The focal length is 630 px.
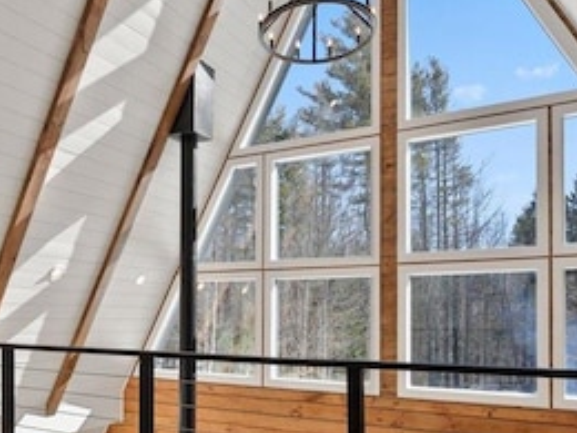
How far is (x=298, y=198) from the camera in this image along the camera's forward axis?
605cm

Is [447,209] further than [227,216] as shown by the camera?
No

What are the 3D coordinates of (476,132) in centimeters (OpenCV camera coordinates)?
(148, -63, 536)

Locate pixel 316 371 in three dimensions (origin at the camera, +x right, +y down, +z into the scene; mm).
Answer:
(245, 1443, 5707)

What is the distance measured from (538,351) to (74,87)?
379cm

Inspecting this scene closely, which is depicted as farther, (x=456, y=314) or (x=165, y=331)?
(x=165, y=331)

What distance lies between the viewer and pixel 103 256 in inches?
207

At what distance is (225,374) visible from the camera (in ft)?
20.2

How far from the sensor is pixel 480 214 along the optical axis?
206 inches

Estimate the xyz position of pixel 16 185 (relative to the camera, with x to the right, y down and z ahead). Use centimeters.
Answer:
(-178, -19, 411)

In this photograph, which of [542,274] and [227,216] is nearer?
[542,274]

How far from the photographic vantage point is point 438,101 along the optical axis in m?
5.55

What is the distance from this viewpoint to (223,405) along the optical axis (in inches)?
237

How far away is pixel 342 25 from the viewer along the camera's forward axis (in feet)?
18.4

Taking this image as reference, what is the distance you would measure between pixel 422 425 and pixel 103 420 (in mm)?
3339

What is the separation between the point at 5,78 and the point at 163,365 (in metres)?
3.72

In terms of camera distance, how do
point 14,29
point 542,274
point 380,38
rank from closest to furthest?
point 14,29 → point 542,274 → point 380,38

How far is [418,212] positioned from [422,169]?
36cm

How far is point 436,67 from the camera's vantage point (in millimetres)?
5608

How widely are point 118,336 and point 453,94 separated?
3.77m

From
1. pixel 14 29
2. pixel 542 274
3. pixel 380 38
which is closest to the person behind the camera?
pixel 14 29

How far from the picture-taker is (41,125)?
13.3ft

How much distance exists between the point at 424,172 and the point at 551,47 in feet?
4.15
